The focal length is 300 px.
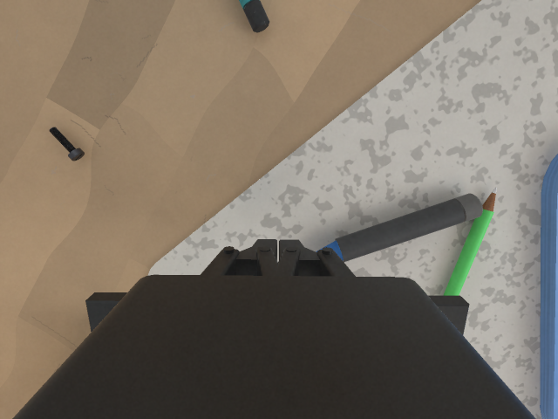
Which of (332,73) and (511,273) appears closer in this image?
(332,73)

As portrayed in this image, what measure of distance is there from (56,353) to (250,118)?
0.20 m

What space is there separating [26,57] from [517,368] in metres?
0.35

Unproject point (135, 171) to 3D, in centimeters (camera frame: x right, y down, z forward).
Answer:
(-8.2, -2.2, 17.3)

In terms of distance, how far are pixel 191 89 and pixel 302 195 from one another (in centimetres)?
8.4

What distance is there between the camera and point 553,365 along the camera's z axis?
0.619 ft

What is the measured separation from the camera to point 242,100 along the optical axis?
16.5 cm

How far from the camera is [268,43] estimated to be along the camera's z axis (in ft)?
0.52

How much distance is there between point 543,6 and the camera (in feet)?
0.51

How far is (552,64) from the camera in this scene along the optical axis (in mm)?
162

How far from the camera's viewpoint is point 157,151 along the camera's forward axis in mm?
171

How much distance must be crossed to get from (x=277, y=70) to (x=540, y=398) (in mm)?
271

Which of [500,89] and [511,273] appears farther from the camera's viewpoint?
[511,273]

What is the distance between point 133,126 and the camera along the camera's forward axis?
0.17m

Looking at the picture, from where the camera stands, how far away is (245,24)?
15.8 cm

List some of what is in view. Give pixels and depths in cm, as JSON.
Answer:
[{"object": "bolt", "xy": [67, 145], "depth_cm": 16.4}, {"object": "pen", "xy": [471, 247], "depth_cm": 17.5}, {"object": "marker", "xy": [407, 227], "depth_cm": 16.5}]

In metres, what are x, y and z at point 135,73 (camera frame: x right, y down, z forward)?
(-0.077, -0.072, 0.162)
